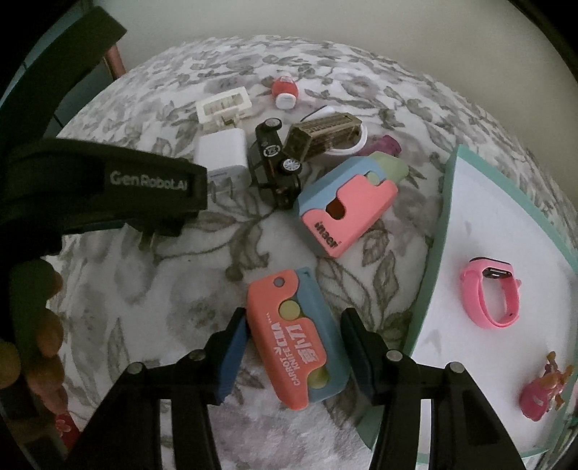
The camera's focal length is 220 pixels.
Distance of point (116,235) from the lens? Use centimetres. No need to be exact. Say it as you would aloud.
fifteen centimetres
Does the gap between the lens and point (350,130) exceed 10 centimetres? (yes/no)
yes
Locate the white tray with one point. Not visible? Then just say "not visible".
(431,268)
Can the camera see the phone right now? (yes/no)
no
